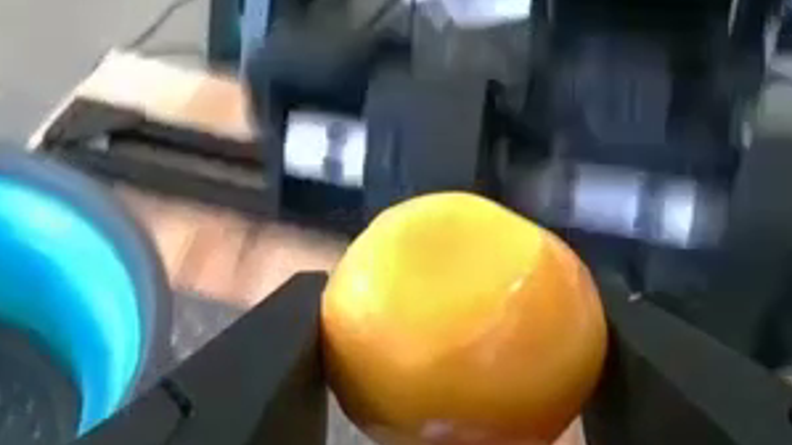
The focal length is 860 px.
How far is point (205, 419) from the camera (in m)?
0.068
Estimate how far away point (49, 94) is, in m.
2.252
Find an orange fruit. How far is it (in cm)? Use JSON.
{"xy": [464, 343], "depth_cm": 8.6}
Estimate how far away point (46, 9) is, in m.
2.587
